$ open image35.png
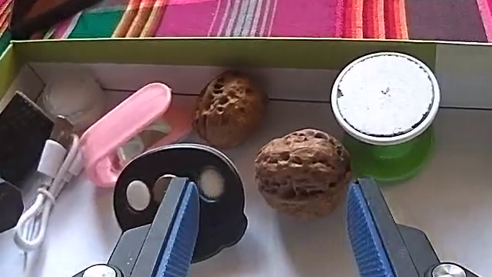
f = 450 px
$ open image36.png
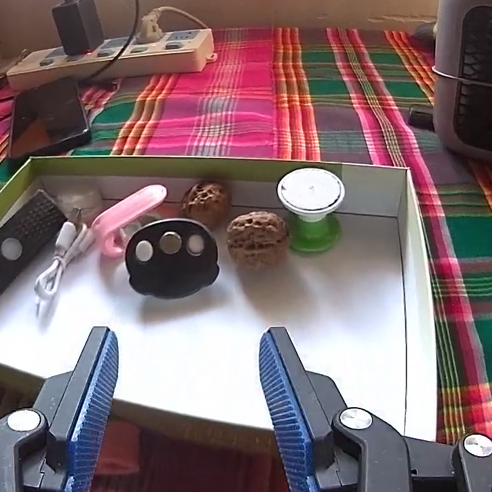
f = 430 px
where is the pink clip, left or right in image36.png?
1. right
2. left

2.

